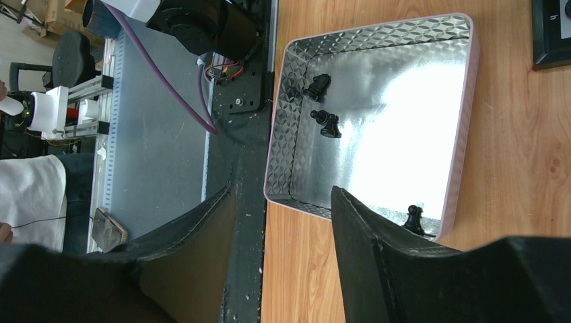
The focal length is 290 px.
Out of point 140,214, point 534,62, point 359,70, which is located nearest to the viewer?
point 534,62

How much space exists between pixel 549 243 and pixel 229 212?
118 mm

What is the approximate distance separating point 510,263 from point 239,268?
1.262 ft

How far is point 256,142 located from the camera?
38.4cm

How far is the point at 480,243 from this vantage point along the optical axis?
227 millimetres

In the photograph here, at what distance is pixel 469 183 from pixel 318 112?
0.15m

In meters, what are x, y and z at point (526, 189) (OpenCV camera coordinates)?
(0.181, 0.022, 0.212)

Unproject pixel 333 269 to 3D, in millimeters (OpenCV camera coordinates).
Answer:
(54, 116, 304)

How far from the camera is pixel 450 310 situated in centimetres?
4.7

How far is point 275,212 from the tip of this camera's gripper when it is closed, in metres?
0.21

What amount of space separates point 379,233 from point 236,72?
361 millimetres

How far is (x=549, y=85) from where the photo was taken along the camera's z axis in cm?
20.9

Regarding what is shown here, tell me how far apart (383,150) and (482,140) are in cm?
8.0

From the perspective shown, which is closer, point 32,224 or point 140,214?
point 140,214

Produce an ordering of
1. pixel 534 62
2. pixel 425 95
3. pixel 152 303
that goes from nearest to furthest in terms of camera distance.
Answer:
1. pixel 152 303
2. pixel 534 62
3. pixel 425 95

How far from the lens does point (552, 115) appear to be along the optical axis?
20.6 cm

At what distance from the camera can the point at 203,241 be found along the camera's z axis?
0.09 m

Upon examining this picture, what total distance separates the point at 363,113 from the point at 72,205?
0.96 meters

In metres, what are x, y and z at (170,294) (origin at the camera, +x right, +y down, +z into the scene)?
(-0.026, 0.031, 0.067)

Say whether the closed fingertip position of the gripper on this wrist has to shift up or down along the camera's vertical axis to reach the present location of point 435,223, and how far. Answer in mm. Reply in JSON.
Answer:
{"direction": "down", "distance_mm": 36}

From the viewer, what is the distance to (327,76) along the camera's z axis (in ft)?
1.04

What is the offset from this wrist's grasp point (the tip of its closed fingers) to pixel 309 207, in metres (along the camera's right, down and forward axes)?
(0.034, 0.033, 0.158)

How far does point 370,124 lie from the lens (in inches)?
11.35

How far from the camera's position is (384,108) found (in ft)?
0.92

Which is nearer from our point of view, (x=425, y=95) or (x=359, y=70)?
(x=425, y=95)

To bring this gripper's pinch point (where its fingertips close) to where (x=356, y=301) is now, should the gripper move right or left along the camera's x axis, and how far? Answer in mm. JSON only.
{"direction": "right", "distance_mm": 30}
